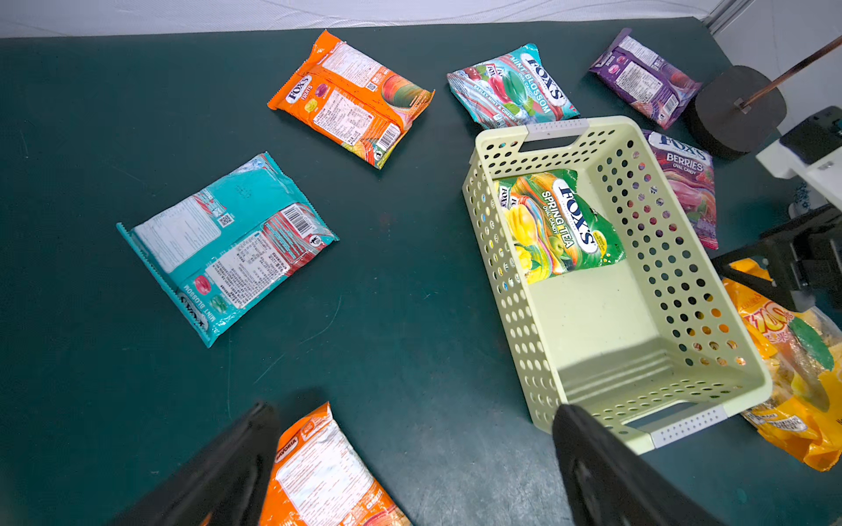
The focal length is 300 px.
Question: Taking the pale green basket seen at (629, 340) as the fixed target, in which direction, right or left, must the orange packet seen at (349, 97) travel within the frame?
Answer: Right.

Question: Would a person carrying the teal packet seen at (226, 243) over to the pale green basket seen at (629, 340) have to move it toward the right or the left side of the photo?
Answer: Right.

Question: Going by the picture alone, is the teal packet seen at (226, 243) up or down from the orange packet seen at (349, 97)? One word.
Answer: Down.

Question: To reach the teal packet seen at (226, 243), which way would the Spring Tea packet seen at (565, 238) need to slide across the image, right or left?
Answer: Left.

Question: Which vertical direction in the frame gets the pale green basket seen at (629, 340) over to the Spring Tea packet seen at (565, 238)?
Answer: Up.

